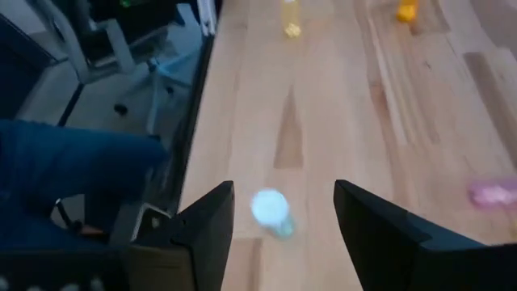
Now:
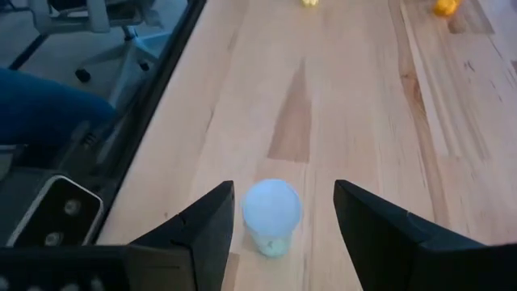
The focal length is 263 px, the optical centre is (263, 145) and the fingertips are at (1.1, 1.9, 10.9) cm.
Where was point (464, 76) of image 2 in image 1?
[422, 75]
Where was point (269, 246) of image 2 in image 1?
[279, 230]
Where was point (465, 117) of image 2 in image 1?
[421, 111]
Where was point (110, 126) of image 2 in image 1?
[165, 165]
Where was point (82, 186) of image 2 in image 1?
[157, 209]
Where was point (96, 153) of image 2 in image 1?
[160, 186]
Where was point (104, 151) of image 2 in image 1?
[164, 183]
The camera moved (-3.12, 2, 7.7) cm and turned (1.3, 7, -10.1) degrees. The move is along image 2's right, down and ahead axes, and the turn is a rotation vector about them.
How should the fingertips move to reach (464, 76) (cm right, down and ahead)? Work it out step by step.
In image 1: (422, 75)
Lens distortion: small
With the camera's turn undone = (422, 75) rotated by (-1.3, -7, 10.1) degrees = (389, 110)
Parallax in x = 389 - 464 = -75 px
Pixels from centre = 389 - 263 = 126 px
Depth = (focal length * move right - pixels from centre * move ahead) / parallax = (263 * (-3.12) - 126 * 7.7) / (-75) = (-820.56 - 970.2) / (-75) = -1790.76 / (-75) = 23.9 cm
Right of the camera ~ 18.5 cm
Down from the camera ~ -6.4 cm
From the fingertips = (right, down, depth) - fingertips = (18.5, -6.4, 23.9) - (1.1, 1.9, 10.9) = (17.4, -8.3, 13.0) cm
Between the fingers? no
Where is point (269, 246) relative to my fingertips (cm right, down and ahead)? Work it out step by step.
In image 1: (279, 230)
Lens distortion: small
With the camera's turn undone = (279, 230) rotated by (-1.3, -7, 10.1) degrees = (231, 236)
Parallax in x = 231 - 269 = -38 px
Pixels from centre = 231 - 263 = -32 px
Depth = (focal length * move right - pixels from centre * move ahead) / parallax = (263 * (-3.12) - (-32) * 7.7) / (-38) = (-820.56 - (-246.4)) / (-38) = -574.16 / (-38) = 15.1 cm
Right of the camera = (x - centre x) * depth / focal length = (269 - 263) * 15.1 / 263 = 0.3 cm
Down from the camera = (y - centre y) * depth / focal length = (246 - 145) * 15.1 / 263 = 5.8 cm
From the fingertips = (right, down, depth) - fingertips = (0.3, 5.8, 15.1) - (1.1, 1.9, 10.9) = (-0.8, 3.9, 4.2) cm
Between the fingers? no
